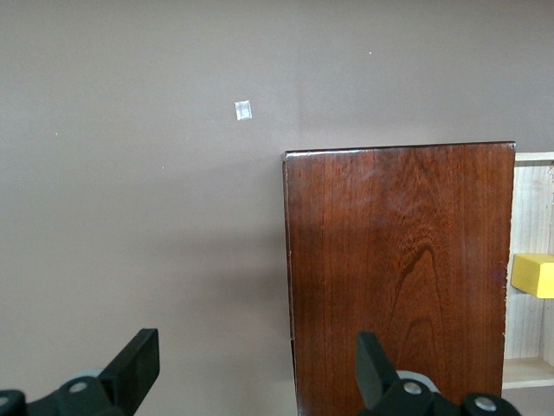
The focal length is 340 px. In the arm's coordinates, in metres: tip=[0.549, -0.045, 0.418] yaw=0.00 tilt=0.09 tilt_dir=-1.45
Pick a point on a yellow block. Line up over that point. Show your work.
Yellow block: at (533, 269)
Spot straight below the gripper: (271, 205)
Offset right in the picture ≈ 0.352 m
Offset up in the picture ≈ -0.070 m
Picture right, in the arm's axes = (cos(yaw), sin(yaw)) = (cos(0.00), sin(0.00)) = (1.000, 0.000)
Picture up, in the arm's axes = (-sin(yaw), cos(yaw)) = (0.000, 1.000)
Move = offset right × picture right + offset up × picture up = 0.352 × (1.000, 0.000) + (-0.070) × (0.000, 1.000) = (0.352, -0.070) m
Goal = tip + move = (0.549, -0.045) + (0.352, -0.070) = (0.901, -0.115) m
Length of the move = √(0.352² + (-0.070)²) = 0.359 m
Already lined up (within 0.02 m)? 0.359 ≥ 0.02, so no
